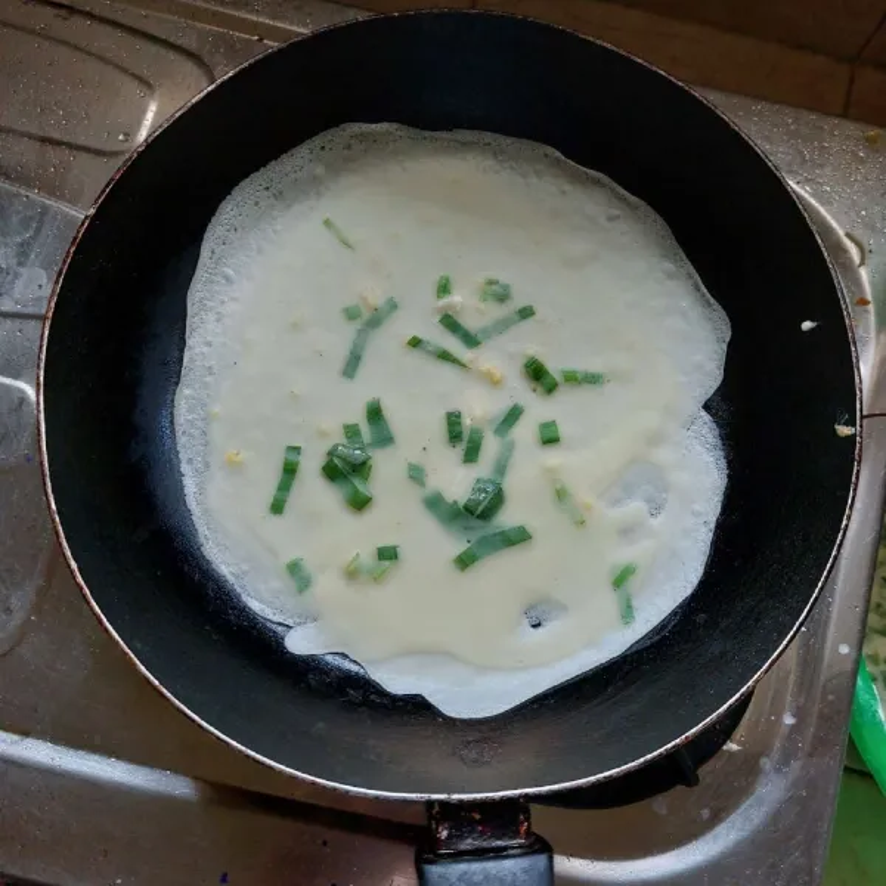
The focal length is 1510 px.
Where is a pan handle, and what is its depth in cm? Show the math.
Pixel: (483, 846)
Endpoints: (421, 849), (550, 852)
Span in the image = sqrt((550 - 421)^2 + (852 - 849)^2) = 129 px
Actual span: about 3.6 cm
Distance from the camera = focal length * actual span / span in the image = 1510 * 3.6 / 129 = 42.1 cm
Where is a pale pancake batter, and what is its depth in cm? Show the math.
Pixel: (553, 489)
Endpoints: (296, 152), (601, 657)
Span in the image = sqrt((601 - 296)^2 + (657 - 152)^2) = 590 px
Actual span: about 18.6 cm
Distance from the camera = focal length * actual span / span in the image = 1510 * 18.6 / 590 = 47.6 cm
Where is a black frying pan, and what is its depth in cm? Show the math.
Pixel: (749, 408)
Endpoints: (46, 437), (855, 384)
Span in the image = sqrt((855 - 46)^2 + (437 - 384)^2) = 811 px
Actual span: about 24.9 cm
Distance from the camera = focal length * actual span / span in the image = 1510 * 24.9 / 811 = 46.4 cm
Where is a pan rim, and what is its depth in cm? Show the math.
Pixel: (437, 795)
Endpoints: (47, 310), (827, 570)
Span in the image = sqrt((827 - 47)^2 + (570 - 310)^2) = 822 px
Actual span: about 23.1 cm
Distance from the camera = focal length * actual span / span in the image = 1510 * 23.1 / 822 = 42.4 cm
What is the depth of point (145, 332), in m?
0.47
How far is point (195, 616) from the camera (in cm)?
46.5
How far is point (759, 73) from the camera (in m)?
0.54
